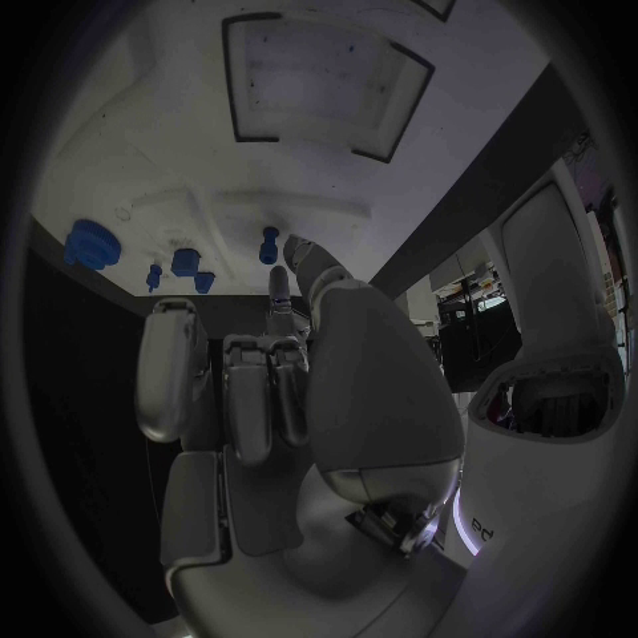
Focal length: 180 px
Compute the depth of the spot at pixel (169, 262) in camera coordinates. Tell me briefly.
=> Estimated at 14.7 centimetres.
What's the depth to the spot at pixel (449, 330)? Tell me briefly.
=> The spot at pixel (449, 330) sits about 95.3 centimetres away.
Please report the distance between the lens and the small blue peg at (269, 245). Tell me briefly.
=> It's roughly 11.8 centimetres from the lens.
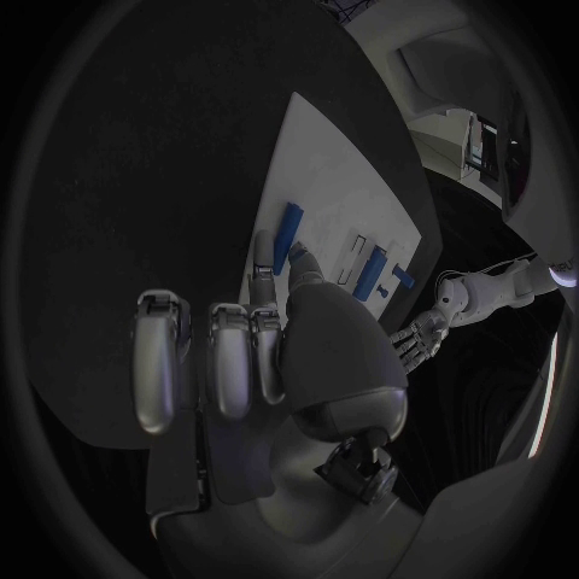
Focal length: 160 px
Compute the depth of the bar at (288, 237) in camera coordinates. Tell me briefly.
=> Estimated at 13.6 centimetres.
What's the depth to the spot at pixel (410, 168)? Tell me briefly.
=> The spot at pixel (410, 168) sits about 18.3 centimetres away.
Please report the distance between the lens and the spot at pixel (396, 240). Tell me briefly.
=> It's roughly 24.7 centimetres from the lens.
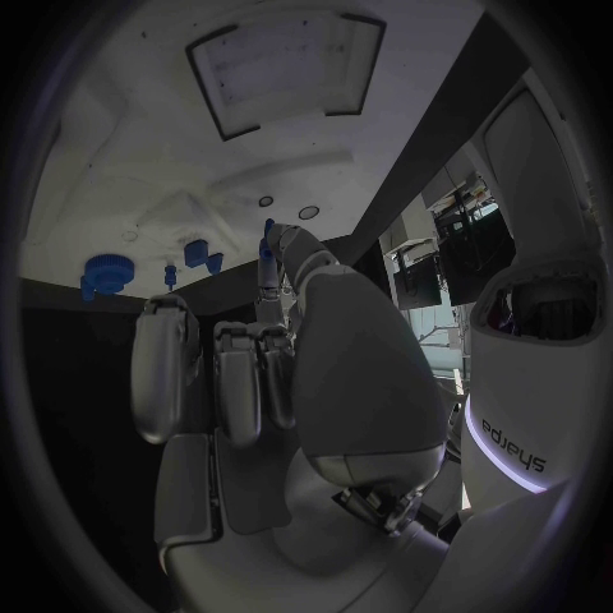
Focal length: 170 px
Compute the depth of the spot at pixel (369, 129) in camera coordinates. Tell me briefly.
=> Estimated at 8.9 centimetres.
What's the depth to the spot at pixel (181, 271)? Tell me briefly.
=> The spot at pixel (181, 271) sits about 20.4 centimetres away.
Please report the distance between the lens and the spot at pixel (450, 318). Tell me briefly.
=> It's roughly 201.1 centimetres from the lens.
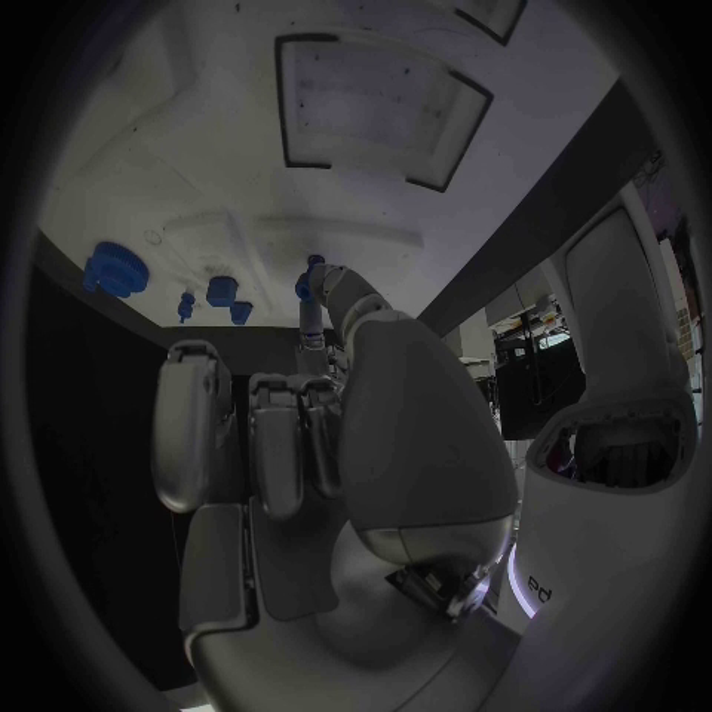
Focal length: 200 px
Compute the depth of the spot at pixel (414, 263) in camera coordinates. Tell me briefly.
=> Estimated at 13.8 centimetres.
What's the depth to the spot at pixel (266, 149)? Tell me briefly.
=> The spot at pixel (266, 149) sits about 6.8 centimetres away.
Please report the distance between the lens and the spot at pixel (193, 249). Tell me briefly.
=> It's roughly 10.8 centimetres from the lens.
